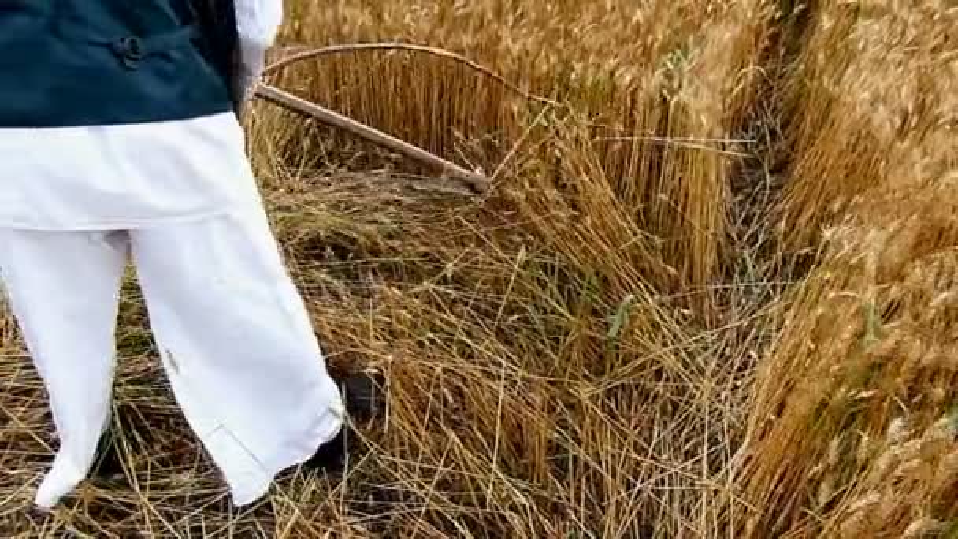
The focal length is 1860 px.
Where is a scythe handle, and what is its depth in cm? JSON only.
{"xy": [371, 136], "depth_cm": 457.4}
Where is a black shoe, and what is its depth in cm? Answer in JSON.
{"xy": [356, 410], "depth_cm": 414.5}
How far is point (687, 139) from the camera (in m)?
4.548
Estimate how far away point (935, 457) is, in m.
3.503
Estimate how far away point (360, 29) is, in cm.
511.3
